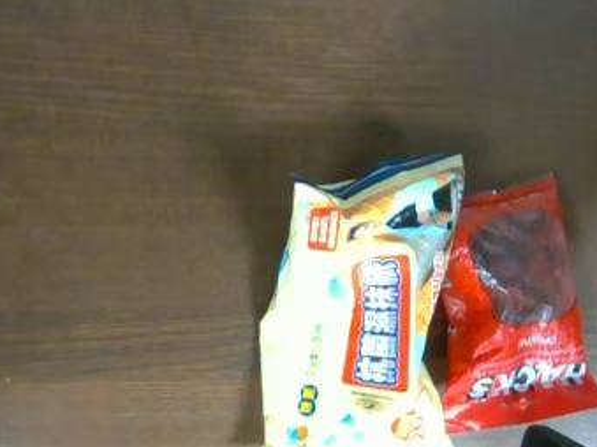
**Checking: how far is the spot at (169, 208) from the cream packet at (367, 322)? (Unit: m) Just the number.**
0.150

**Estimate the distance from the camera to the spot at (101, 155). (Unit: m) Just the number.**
0.373

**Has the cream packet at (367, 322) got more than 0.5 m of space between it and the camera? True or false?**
False.

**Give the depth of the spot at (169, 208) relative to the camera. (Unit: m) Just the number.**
0.382

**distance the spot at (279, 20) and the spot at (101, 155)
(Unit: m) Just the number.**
0.153

